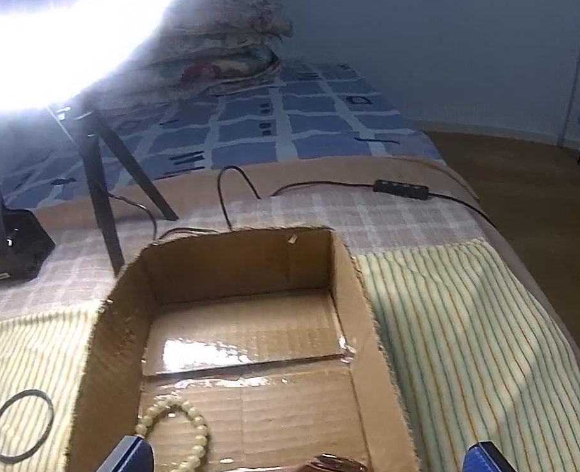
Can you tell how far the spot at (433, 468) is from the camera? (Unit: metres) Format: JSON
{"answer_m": 0.20}
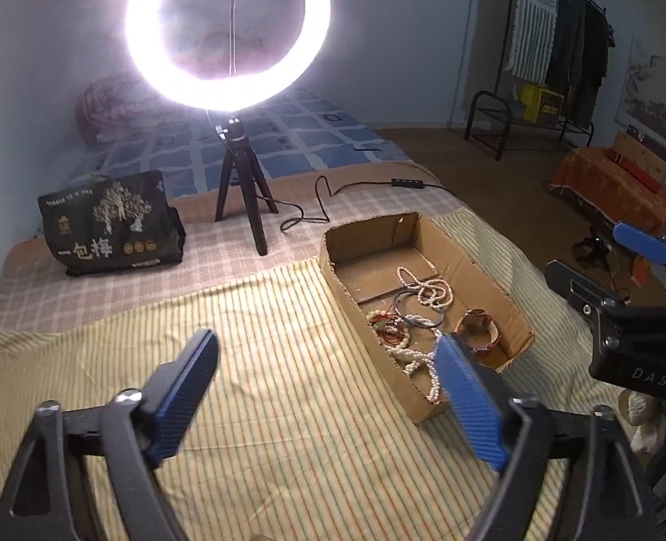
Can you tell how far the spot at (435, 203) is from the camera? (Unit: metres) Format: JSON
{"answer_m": 0.60}
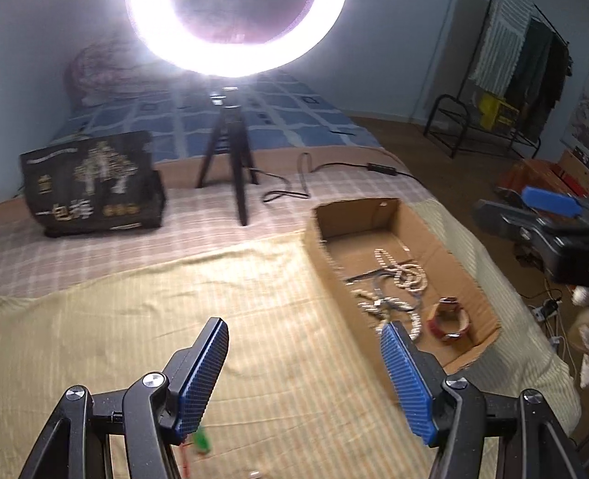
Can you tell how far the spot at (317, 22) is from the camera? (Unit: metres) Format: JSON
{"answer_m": 0.30}
